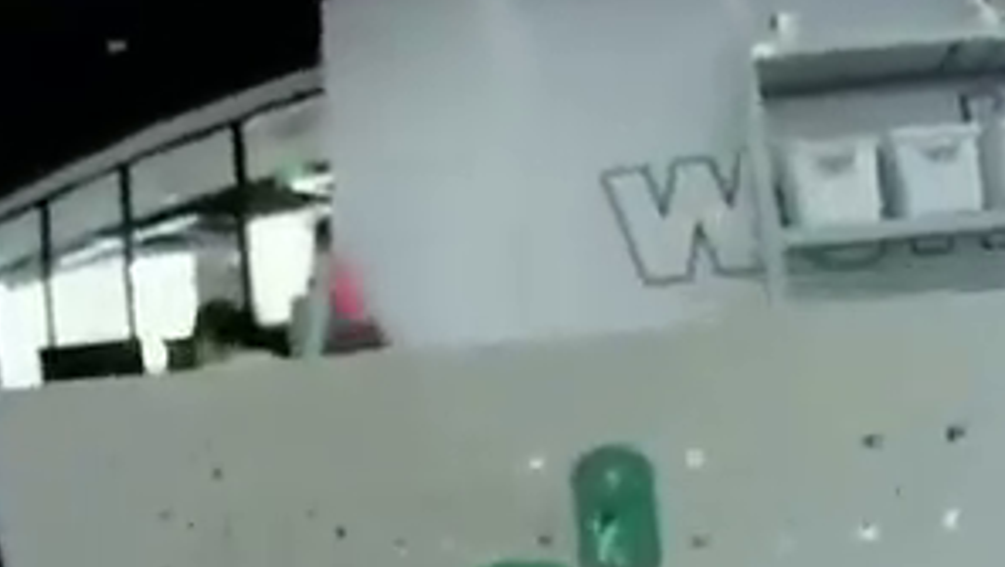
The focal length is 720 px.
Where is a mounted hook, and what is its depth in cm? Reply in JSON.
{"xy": [612, 510], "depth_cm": 21.4}
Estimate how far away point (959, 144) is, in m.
1.77
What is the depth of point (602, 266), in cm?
278.1
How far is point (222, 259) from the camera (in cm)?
388.8
